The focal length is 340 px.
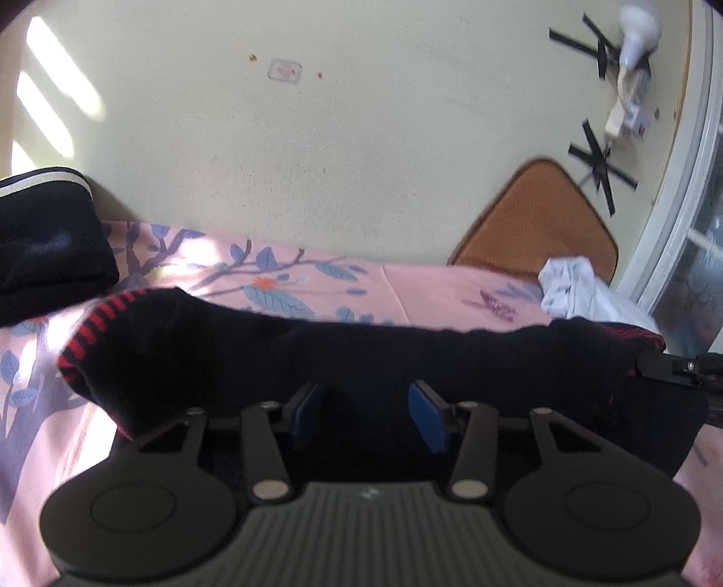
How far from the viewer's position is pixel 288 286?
33.9cm

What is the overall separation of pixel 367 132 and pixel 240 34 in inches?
7.76

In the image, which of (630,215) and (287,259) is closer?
(287,259)

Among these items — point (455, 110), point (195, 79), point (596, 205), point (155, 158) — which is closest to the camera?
point (195, 79)

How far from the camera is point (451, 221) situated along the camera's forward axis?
0.457 m

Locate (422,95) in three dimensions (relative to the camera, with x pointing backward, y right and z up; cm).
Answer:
(-34.6, 6.5, 26.0)

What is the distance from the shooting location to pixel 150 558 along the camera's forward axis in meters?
0.035

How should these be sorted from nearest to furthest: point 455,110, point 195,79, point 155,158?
1. point 195,79
2. point 155,158
3. point 455,110

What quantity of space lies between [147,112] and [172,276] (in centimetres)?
20.4

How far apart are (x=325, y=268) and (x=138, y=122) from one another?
30.2cm

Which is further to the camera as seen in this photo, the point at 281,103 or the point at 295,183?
the point at 295,183

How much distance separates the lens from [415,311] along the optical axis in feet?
1.185

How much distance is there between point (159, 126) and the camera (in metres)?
0.290

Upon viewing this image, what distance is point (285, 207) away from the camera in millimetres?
393

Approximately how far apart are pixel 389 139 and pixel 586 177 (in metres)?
0.360

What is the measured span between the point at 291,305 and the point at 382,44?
0.314 meters

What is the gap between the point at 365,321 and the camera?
0.318 meters

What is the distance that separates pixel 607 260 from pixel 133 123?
82.9 cm

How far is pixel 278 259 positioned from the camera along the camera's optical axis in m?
0.389

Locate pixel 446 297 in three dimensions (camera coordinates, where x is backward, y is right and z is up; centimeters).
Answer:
(-40.3, 9.3, 1.5)

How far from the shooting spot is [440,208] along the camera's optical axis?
0.441 meters

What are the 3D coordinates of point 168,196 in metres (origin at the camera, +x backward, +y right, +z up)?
(-0.341, -0.246, 0.139)

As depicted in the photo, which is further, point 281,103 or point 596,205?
point 596,205
